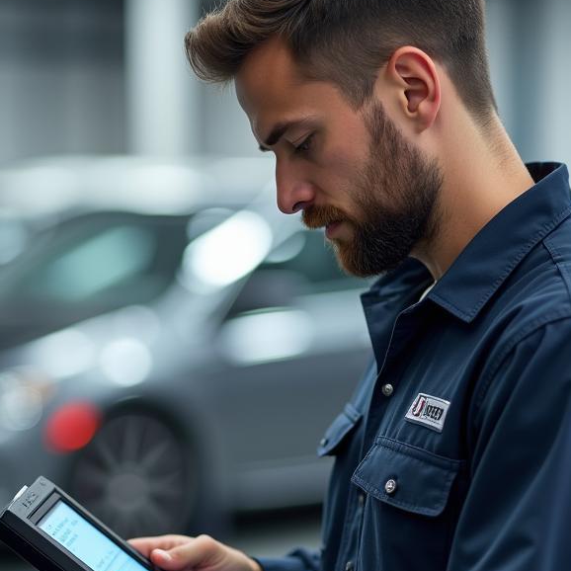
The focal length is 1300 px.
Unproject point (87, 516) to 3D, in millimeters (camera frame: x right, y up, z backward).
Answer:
(-255, -297, -1648)

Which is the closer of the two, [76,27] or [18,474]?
[18,474]

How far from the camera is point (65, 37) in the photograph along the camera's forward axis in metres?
20.7

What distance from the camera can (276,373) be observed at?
19.0 feet

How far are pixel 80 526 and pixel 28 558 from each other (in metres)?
0.10

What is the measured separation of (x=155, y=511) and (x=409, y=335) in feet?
13.7

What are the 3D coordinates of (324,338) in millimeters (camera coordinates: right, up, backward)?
(179, -243, -5977)

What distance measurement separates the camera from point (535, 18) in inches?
675

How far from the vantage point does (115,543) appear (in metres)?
1.63

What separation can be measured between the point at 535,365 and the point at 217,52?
51 centimetres

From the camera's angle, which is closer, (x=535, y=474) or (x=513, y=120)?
(x=535, y=474)

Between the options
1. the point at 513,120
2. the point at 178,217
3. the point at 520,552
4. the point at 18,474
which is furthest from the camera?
the point at 513,120

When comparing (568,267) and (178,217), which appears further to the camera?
(178,217)

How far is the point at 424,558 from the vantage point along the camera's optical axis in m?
1.30

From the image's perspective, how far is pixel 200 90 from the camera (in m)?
14.9

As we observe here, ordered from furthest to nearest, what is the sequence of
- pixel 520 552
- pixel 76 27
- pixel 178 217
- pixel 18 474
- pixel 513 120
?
pixel 76 27 → pixel 513 120 → pixel 178 217 → pixel 18 474 → pixel 520 552

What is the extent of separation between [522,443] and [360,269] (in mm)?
350

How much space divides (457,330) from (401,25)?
1.06ft

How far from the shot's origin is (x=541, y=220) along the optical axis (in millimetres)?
1378

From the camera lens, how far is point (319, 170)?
4.60 feet

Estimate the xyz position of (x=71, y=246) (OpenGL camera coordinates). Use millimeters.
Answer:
(-1053, 193, -6378)

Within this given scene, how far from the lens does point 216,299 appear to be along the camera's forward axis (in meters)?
5.77

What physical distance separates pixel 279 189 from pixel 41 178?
11.3 metres
